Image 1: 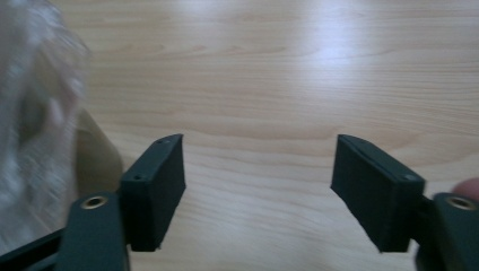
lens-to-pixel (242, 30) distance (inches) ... 10.8
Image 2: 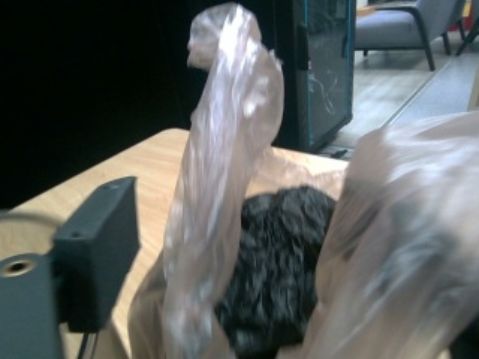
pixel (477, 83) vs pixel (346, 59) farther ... pixel (346, 59)
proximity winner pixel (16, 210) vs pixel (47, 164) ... pixel (16, 210)
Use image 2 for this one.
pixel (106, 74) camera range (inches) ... 43.6
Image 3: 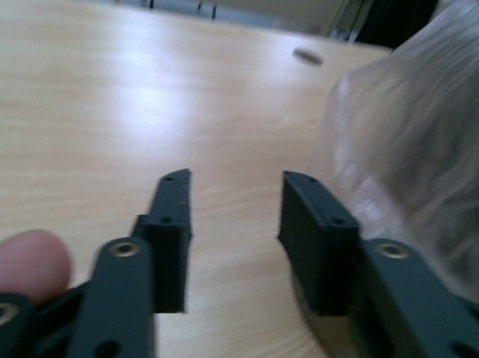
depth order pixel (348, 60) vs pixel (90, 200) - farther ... pixel (348, 60)
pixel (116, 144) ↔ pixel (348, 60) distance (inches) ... 17.4
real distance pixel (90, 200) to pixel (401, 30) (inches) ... 55.5
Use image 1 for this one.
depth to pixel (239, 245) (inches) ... 5.7
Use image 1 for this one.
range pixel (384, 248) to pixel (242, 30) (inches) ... 10.1
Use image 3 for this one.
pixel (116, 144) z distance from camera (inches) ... 9.7
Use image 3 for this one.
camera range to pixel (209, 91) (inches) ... 13.7
